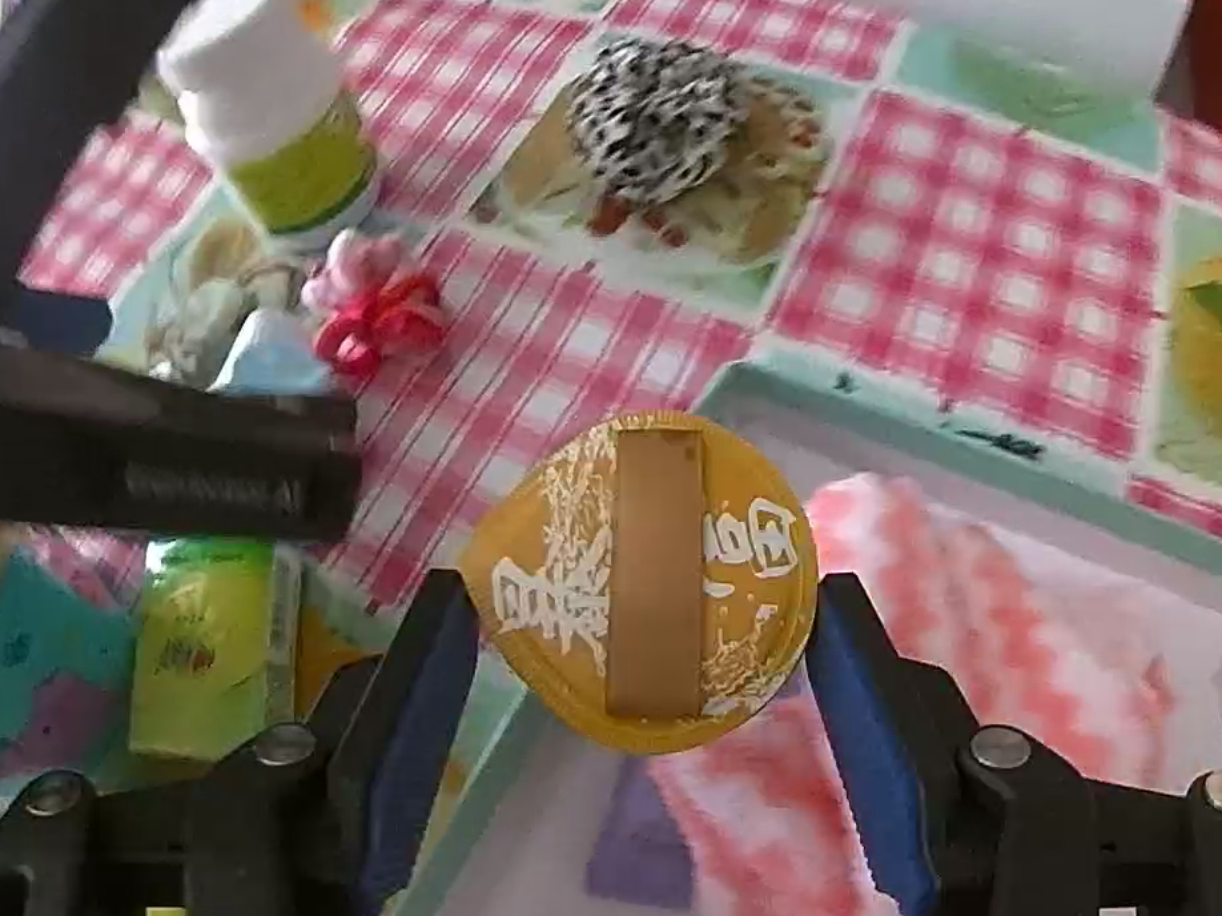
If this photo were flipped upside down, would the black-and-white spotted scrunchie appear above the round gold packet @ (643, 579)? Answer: No
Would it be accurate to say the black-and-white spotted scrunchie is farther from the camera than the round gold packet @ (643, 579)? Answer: Yes
